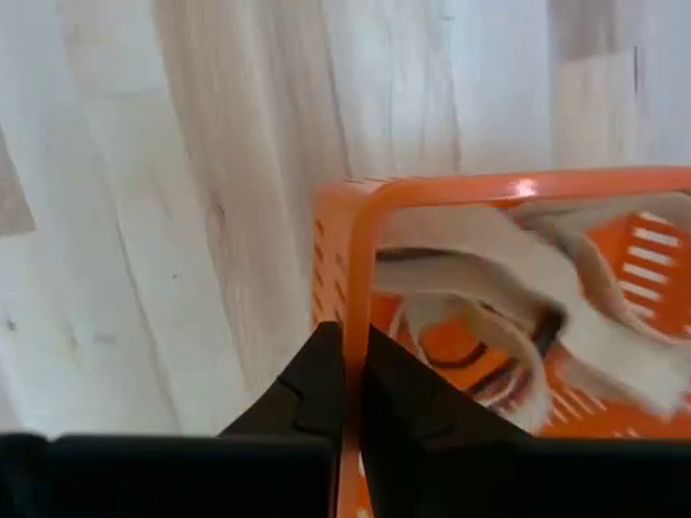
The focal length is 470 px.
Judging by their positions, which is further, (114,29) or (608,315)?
(114,29)

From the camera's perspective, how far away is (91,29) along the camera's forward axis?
8.04 inches

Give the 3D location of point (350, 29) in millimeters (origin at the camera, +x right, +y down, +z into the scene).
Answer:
(2, -104, 213)

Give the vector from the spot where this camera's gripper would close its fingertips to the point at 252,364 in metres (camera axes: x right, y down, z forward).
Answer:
(-0.053, 0.040, 0.148)

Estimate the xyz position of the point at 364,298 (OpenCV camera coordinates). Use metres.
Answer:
(0.003, 0.007, 0.088)

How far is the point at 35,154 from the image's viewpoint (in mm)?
217

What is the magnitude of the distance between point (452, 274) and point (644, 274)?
0.101 meters

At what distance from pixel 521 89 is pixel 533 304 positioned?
0.411 ft

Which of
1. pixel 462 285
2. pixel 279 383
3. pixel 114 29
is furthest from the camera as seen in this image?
pixel 114 29

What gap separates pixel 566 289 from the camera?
5.81 inches

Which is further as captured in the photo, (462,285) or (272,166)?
(272,166)

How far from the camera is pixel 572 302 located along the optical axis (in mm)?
149

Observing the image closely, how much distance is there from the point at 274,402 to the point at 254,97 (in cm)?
18.4

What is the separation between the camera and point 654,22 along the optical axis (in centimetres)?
22.2

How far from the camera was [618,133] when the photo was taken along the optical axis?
235 millimetres

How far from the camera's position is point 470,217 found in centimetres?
13.6

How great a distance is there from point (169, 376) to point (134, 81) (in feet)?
0.517

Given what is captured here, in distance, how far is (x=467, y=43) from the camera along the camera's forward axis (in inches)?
8.61

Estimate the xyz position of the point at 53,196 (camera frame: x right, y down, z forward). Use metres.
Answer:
(-0.149, -0.032, 0.224)

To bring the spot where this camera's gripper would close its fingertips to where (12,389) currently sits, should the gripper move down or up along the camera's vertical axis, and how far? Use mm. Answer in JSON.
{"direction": "down", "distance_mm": 57}

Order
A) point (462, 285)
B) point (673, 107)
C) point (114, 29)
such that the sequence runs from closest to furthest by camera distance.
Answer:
point (462, 285)
point (114, 29)
point (673, 107)

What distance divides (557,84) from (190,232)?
7.51 inches

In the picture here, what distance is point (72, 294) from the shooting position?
23.9 cm

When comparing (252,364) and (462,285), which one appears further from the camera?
(252,364)

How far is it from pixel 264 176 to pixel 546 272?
0.454ft

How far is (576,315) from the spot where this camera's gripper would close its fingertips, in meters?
0.081

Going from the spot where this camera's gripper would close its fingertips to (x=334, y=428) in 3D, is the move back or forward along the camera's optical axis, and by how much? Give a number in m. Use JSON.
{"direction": "back", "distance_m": 0.049}
